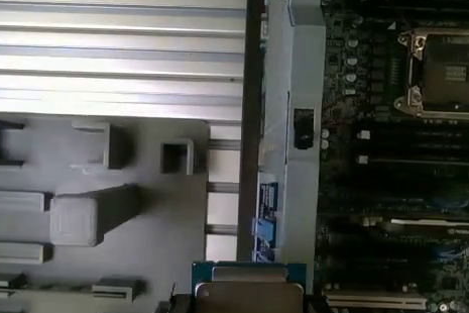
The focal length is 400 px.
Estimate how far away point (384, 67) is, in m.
0.34
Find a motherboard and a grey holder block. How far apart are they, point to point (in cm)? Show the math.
Motherboard: pixel (429, 203), depth ≈ 34.6 cm
Grey holder block: pixel (83, 217), depth ≈ 22.7 cm
Gap in the image plane ≈ 26.1 cm
Depth gap = 34.6 - 22.7 = 11.9 cm
Total distance = √(gap in the image plane² + depth gap²) = √(26.1² + 11.9²) = 28.7 cm
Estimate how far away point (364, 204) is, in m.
0.35
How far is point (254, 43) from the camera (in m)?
0.34
